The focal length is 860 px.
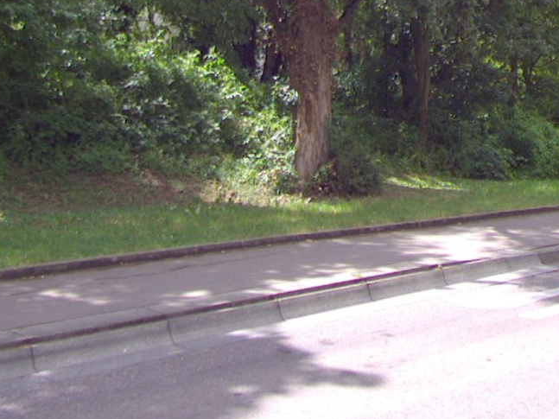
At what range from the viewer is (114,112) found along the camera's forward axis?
14.3 m

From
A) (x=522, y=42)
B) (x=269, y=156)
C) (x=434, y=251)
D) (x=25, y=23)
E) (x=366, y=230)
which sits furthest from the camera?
(x=522, y=42)

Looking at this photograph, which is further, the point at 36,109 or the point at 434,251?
the point at 36,109

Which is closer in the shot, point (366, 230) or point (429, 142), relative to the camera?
point (366, 230)

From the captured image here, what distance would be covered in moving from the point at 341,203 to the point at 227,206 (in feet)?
5.41

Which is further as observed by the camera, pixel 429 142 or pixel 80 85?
pixel 429 142

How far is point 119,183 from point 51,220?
2699 millimetres

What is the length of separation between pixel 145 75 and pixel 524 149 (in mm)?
10752

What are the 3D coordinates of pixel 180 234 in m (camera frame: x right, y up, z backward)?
(-1.04, -0.24, -9.00)

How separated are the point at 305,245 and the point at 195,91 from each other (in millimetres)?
7356

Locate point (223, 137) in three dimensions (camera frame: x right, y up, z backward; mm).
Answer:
(-968, 1186, -14724)

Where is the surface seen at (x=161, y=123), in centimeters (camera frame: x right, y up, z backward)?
(-205, 141, -1472)

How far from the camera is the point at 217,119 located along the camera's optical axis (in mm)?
15141

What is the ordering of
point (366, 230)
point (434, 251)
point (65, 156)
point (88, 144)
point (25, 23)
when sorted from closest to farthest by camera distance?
1. point (434, 251)
2. point (366, 230)
3. point (25, 23)
4. point (65, 156)
5. point (88, 144)

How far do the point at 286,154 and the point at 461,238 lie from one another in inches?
202

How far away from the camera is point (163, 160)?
13752 millimetres

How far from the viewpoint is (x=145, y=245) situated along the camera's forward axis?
827 centimetres

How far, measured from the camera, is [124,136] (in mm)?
14240

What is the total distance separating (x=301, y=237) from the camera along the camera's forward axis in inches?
367

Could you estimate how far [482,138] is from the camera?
65.7ft

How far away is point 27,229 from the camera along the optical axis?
9.12 m

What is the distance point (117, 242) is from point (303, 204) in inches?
138

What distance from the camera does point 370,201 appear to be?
40.4ft
